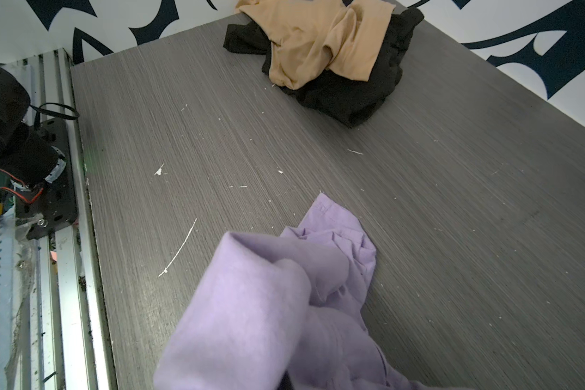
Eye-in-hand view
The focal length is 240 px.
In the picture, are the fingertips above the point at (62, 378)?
yes
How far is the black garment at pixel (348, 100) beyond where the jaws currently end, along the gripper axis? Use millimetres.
about 287 millimetres
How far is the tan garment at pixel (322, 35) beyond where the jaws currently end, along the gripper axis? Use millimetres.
about 339 millimetres
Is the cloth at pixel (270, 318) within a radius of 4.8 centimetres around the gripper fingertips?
yes
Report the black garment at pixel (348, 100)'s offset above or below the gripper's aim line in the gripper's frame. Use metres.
up: 0.054 metres
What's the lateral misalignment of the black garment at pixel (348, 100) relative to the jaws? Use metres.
right: 0.130 metres
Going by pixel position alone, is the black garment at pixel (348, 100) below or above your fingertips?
above
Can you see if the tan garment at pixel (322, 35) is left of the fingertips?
no
